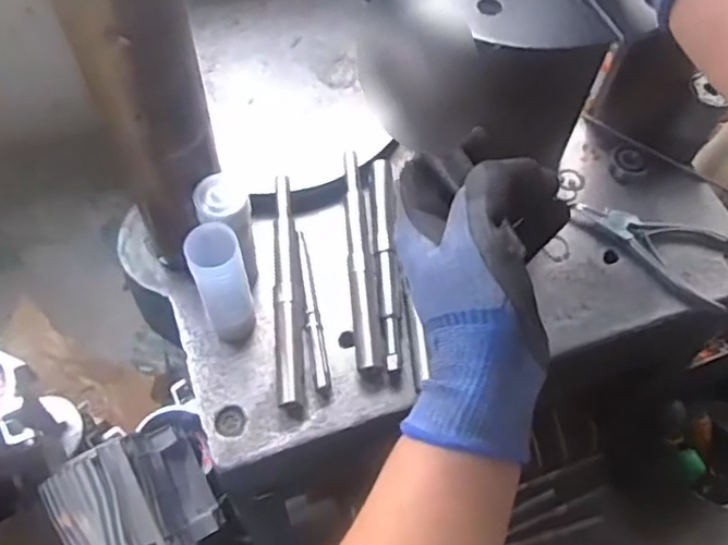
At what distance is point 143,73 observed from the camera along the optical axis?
0.38 metres

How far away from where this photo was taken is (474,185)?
360 mm

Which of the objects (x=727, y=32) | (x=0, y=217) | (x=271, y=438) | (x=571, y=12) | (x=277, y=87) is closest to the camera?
(x=727, y=32)

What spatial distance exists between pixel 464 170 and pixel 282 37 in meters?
0.33

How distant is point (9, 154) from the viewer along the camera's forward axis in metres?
1.04

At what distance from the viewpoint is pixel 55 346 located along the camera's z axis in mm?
928

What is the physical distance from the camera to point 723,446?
794 millimetres

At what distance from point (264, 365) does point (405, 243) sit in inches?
7.11

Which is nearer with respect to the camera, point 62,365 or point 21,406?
point 21,406

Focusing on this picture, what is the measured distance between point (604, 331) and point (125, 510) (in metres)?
0.45

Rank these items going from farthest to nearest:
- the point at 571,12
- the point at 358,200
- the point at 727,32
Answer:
the point at 358,200
the point at 571,12
the point at 727,32

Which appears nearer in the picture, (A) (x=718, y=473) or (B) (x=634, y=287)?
(B) (x=634, y=287)

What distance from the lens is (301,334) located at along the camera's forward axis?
19.79 inches

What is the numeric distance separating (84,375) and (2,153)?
38.0cm

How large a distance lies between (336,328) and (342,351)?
0.02 metres

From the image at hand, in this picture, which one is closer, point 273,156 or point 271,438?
point 271,438

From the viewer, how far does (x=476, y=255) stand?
0.33m

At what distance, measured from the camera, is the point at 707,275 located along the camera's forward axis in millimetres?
554

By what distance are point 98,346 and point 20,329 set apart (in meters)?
0.10

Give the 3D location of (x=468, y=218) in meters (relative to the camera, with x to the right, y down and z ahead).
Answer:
(0.052, -0.027, 0.347)

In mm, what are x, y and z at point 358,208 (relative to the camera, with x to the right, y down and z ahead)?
(-5, -50, 539)

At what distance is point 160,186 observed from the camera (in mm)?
446

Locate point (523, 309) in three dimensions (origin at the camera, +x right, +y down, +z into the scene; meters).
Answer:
(0.078, 0.018, 0.338)
